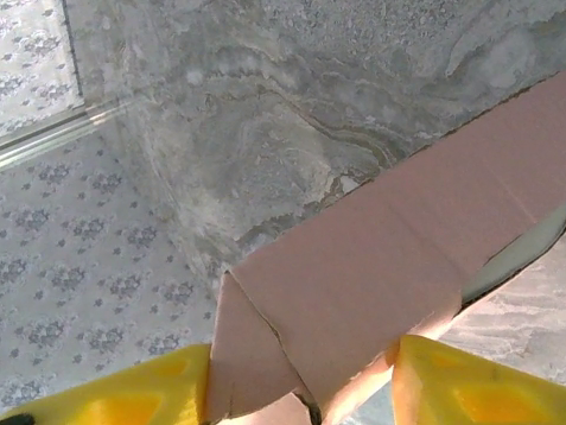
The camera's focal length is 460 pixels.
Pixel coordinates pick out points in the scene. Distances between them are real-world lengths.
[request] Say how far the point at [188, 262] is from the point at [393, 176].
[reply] Approximately 68.1cm.
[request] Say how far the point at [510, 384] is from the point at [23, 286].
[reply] Approximately 79.9cm.
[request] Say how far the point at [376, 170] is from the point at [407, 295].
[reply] Approximately 16.4cm.
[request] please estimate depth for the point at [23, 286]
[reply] Approximately 73.5cm.
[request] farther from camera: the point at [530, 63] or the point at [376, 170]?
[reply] The point at [376, 170].
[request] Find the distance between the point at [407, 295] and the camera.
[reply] Approximately 9.5cm.
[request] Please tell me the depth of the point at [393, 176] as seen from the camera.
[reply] Approximately 10.8cm.
